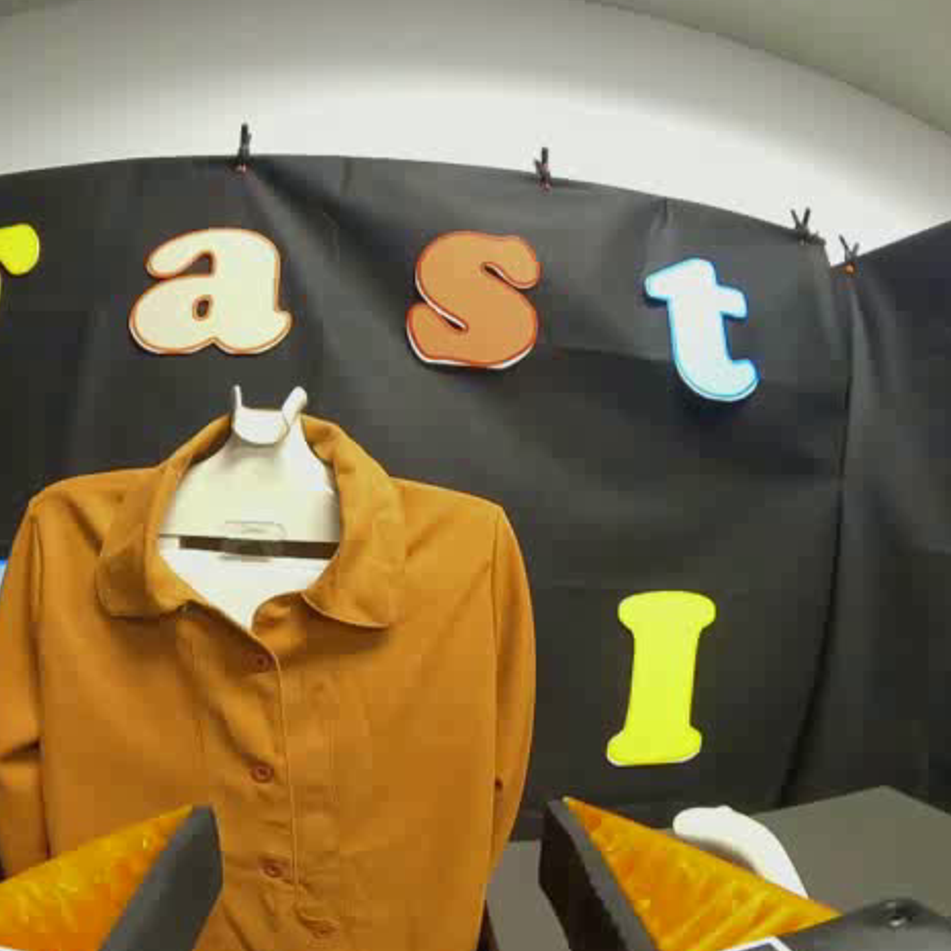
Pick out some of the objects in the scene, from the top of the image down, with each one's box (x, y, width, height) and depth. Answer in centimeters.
1. yellow letter: [129, 227, 163, 129]; 88.2 cm
2. yellow letter: [607, 591, 109, 176]; 94.7 cm

